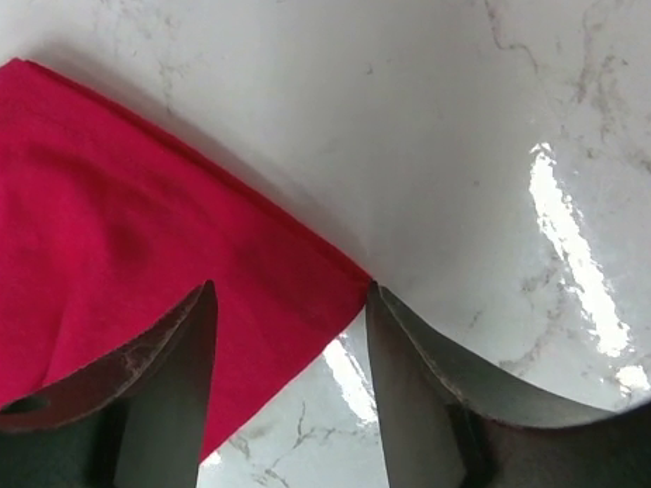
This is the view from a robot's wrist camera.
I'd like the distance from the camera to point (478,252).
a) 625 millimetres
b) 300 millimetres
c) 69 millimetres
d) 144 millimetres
d
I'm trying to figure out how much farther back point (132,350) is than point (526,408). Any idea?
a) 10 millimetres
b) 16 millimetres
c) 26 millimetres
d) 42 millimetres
c
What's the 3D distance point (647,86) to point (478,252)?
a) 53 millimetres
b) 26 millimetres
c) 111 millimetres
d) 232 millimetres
a
